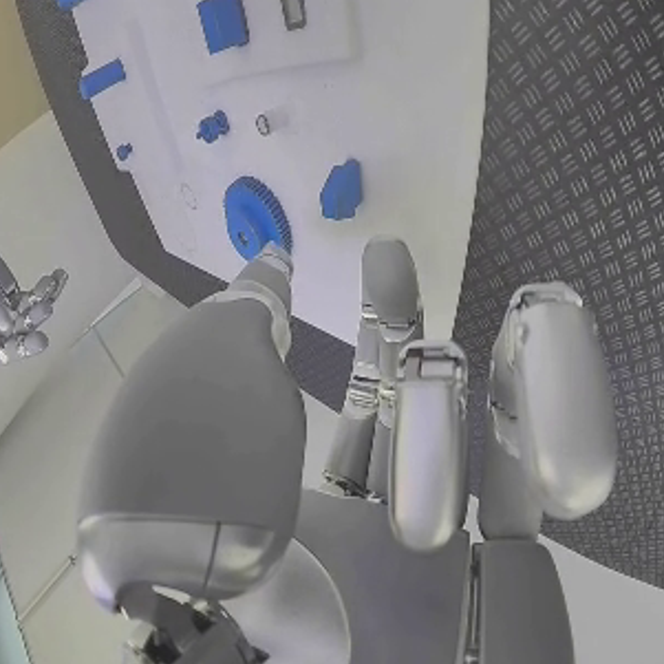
What distance is the surface at [51, 210] from the camera at?
a) 71.9 in b) 36.8 in c) 18.9 in
-> b) 36.8 in
How much distance separates the camera from the surface at [252, 173]?
a) 15.7 in b) 7.2 in
-> b) 7.2 in
What's the depth of the surface at [120, 177] in this frame?
a) 7.5 in b) 2.5 in c) 4.3 in d) 13.1 in
-> d) 13.1 in
what depth is the surface at [239, 118] at
a) 6.2 in b) 11.4 in
-> a) 6.2 in
How much is the distance from the surface at [148, 122] to the surface at [51, 210]?
a) 17.6 in b) 53.2 in c) 10.1 in d) 30.6 in
-> b) 53.2 in
I'd like the distance from the camera to the surface at [124, 157].
a) 4.4 in b) 9.2 in c) 19.2 in
-> b) 9.2 in
Depth to the surface at [148, 122], please.
a) 5.5 in b) 10.9 in c) 7.8 in
-> c) 7.8 in
